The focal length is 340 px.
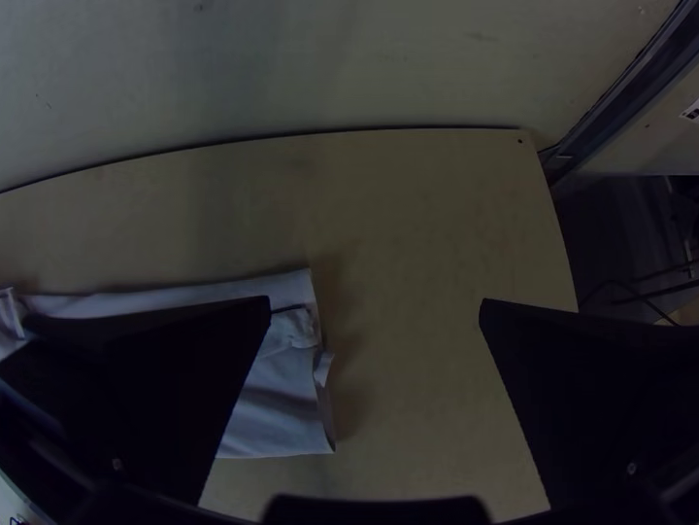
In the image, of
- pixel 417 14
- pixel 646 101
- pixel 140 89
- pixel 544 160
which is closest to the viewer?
pixel 417 14

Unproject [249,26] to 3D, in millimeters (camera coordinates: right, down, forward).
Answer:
(-93, -201, 229)

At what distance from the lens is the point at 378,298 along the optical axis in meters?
0.34

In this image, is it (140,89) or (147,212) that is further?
(147,212)

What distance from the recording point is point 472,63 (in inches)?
11.43

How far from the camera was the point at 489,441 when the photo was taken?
0.30 metres

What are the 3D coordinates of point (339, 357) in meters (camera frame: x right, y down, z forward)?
(-0.011, 0.094, 0.322)

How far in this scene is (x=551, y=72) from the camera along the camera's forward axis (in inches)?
11.56

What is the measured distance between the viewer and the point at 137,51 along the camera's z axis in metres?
0.22

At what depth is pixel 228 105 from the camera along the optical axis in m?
0.33

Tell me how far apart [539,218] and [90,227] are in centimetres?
57.2

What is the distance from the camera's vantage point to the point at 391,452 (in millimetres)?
302

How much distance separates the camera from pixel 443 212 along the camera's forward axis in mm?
358

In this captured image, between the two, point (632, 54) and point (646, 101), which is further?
point (646, 101)

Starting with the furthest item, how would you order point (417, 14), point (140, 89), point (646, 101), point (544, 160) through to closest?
point (544, 160)
point (646, 101)
point (140, 89)
point (417, 14)

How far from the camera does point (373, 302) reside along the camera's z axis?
33.5 cm

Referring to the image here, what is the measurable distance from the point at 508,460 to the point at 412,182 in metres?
0.34

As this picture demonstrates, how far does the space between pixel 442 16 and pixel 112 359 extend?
32.3cm

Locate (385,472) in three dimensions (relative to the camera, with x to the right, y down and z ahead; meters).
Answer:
(0.032, 0.221, 0.296)

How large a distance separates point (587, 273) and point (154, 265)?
158.3cm

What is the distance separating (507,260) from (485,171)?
112 mm

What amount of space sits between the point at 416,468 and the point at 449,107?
41.5 centimetres

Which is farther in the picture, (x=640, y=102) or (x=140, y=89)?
(x=640, y=102)
